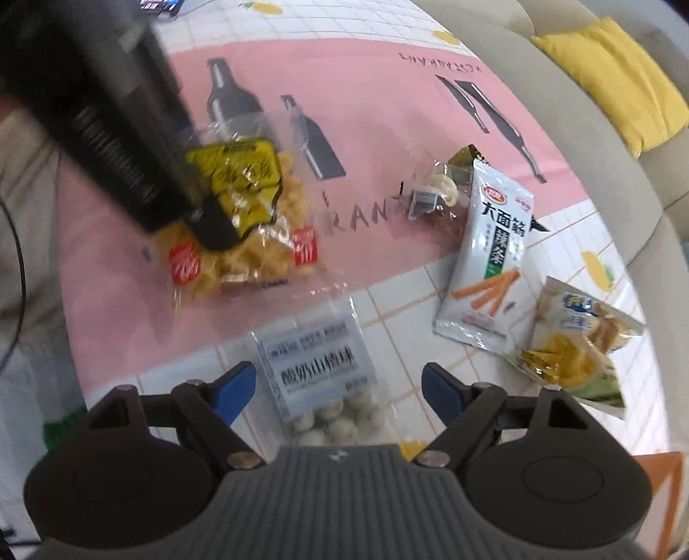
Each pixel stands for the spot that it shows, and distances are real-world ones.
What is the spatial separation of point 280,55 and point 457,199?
0.234 m

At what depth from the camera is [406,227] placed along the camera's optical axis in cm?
22.7

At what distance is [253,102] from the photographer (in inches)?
9.06

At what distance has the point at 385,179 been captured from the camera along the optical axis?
23.7cm

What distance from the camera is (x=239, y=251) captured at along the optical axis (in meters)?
0.152

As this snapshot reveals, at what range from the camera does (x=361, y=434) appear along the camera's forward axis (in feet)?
0.549

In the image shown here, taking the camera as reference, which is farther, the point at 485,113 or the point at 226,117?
the point at 485,113

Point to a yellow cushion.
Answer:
(616, 73)

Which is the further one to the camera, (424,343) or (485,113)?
(485,113)

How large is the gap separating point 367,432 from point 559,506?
0.463 feet

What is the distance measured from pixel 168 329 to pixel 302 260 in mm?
85

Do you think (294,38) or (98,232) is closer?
(98,232)

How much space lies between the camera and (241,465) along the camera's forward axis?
5.4 centimetres

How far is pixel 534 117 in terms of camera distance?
15.43 inches

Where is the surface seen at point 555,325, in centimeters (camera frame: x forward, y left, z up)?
(19.7, -15.7, -2.5)

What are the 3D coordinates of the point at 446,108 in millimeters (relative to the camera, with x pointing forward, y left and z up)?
(301, -117, 200)

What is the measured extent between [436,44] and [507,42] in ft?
1.133

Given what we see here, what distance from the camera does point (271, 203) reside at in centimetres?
15.2
